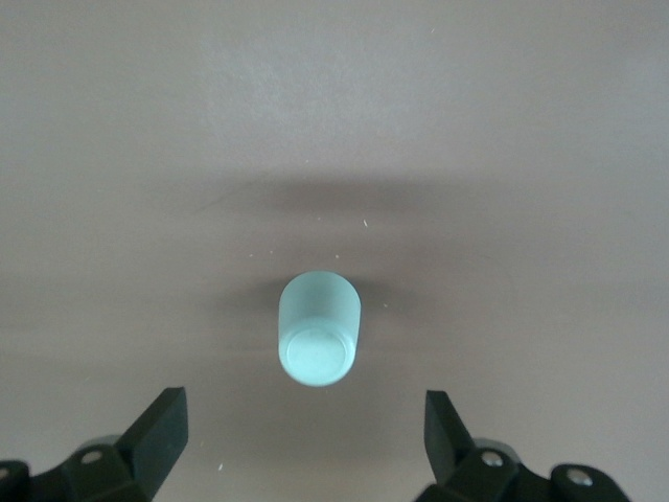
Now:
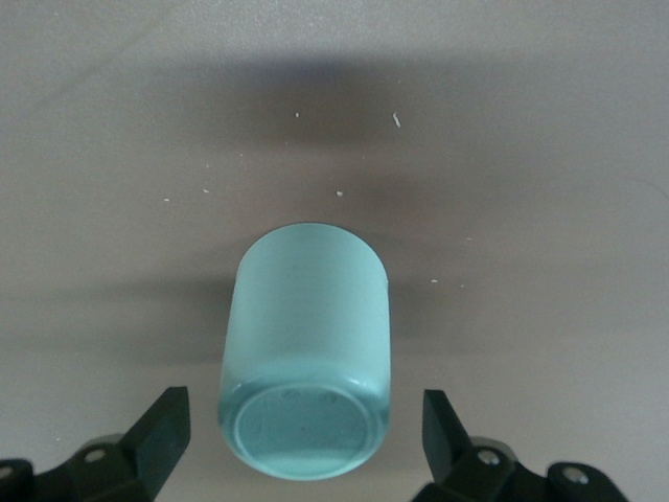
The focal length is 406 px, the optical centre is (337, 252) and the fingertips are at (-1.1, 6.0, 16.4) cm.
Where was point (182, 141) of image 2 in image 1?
[264, 227]
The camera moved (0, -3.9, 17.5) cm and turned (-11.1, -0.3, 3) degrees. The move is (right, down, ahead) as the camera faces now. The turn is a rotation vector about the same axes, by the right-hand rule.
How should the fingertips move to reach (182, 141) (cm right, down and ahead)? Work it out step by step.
Same point in image 1: (264, 227)
Lens distortion: small
With the camera's turn undone = (264, 227) rotated by (11.1, 0.3, -3) degrees = (261, 150)
Parallax in x = 261 - 182 = 79 px
Pixels from centre = 261 - 337 = -76 px
Depth = (focal length * move right - pixels from centre * move ahead) / parallax = (406 * 0 - (-76) * 17.5) / 79 = (0 - (-1330)) / 79 = 1330 / 79 = 16.8 cm
Right of the camera = (x - centre x) * depth / focal length = (182 - 337) * 16.8 / 406 = -6.4 cm
Down from the camera = (y - centre y) * depth / focal length = (141 - 252) * 16.8 / 406 = -4.6 cm
From the fingertips = (right, down, depth) - fingertips = (-6.4, -4.6, 16.8) - (-1.1, 6.0, 16.4) = (-5.3, -10.6, 0.4) cm
Would closing now pinch that exact spot? no
